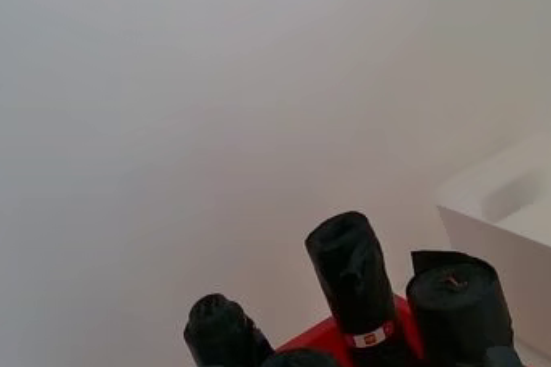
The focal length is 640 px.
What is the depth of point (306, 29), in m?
0.543
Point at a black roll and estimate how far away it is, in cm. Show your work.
Pixel: (343, 247)
Edges: (342, 333), (395, 312)
Apparent size = sqrt((395 - 342)^2 + (333 - 312)^2) = 57 px
Physical size: about 3.7 cm
Distance from the camera = focal length * physical size / apparent size = 640 * 3.7 / 57 = 41.5 cm
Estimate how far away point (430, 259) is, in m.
0.350
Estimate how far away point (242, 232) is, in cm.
54.7
